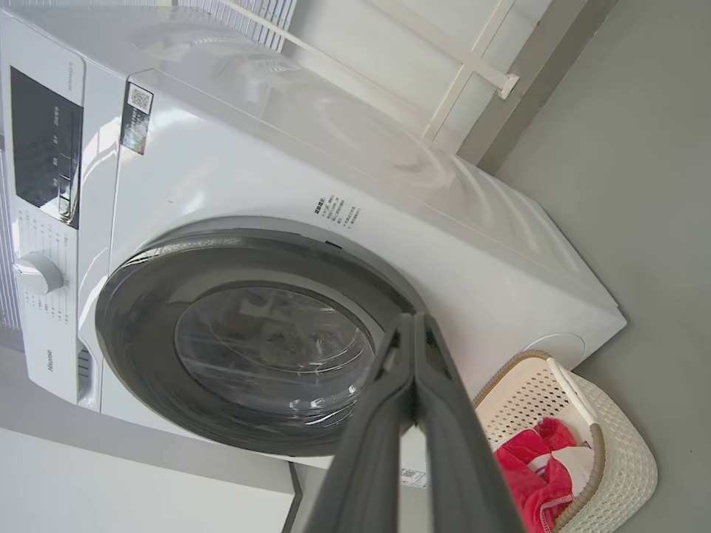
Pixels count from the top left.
gripper aperture needed for the knob? No need to be exact.
approx. 5 centimeters
Please report the distance between the lens and the knob. No need to be exact.
approx. 44 centimeters
Work out how far the control panel is from the camera's viewpoint. No need to be exact.
approx. 37 centimeters
